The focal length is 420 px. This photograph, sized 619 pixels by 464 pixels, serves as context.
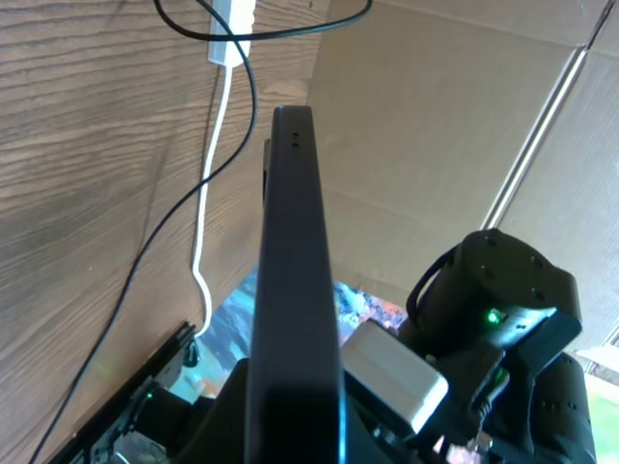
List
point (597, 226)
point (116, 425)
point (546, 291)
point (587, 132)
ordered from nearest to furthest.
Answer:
point (546, 291), point (116, 425), point (587, 132), point (597, 226)

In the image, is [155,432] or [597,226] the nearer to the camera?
[155,432]

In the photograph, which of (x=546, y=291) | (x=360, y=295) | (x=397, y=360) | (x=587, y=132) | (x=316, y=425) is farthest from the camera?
(x=360, y=295)

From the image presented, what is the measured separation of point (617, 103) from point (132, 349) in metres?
0.87

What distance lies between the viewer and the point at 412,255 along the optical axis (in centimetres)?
95.6

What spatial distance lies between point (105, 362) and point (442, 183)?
0.70m

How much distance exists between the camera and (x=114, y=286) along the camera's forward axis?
0.44 meters

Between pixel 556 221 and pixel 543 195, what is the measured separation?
0.193ft

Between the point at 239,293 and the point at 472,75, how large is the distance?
0.76m

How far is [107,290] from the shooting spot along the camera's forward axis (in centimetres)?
42.5

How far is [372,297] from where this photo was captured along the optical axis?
40.35 inches

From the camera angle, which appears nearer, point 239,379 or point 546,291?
point 239,379

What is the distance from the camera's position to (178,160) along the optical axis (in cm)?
47.3

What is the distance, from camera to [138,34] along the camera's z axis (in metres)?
0.34

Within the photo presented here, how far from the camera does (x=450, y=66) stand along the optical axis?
0.79 metres

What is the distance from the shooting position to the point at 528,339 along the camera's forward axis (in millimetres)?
243

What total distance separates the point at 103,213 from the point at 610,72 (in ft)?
2.69

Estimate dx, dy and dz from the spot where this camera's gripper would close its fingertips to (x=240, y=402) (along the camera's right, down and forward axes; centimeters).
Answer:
(-0.2, -0.5, -2.4)

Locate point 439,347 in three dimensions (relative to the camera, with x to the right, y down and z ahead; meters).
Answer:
(0.075, 0.068, 0.253)

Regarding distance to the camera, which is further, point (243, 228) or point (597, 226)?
point (597, 226)

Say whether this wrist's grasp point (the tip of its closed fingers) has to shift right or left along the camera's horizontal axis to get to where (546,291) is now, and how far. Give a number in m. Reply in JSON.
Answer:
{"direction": "right", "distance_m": 0.135}

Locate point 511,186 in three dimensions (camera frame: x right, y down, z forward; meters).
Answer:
(0.389, -0.089, 0.847)

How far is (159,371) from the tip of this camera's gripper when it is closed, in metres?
0.56

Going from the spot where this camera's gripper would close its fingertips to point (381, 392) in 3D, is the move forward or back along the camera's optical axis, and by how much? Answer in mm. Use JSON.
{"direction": "forward", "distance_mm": 72}

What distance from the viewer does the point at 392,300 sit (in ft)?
3.32

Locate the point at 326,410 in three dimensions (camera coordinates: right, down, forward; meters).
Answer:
(0.002, 0.024, 0.057)

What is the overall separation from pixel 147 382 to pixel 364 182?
0.59 metres
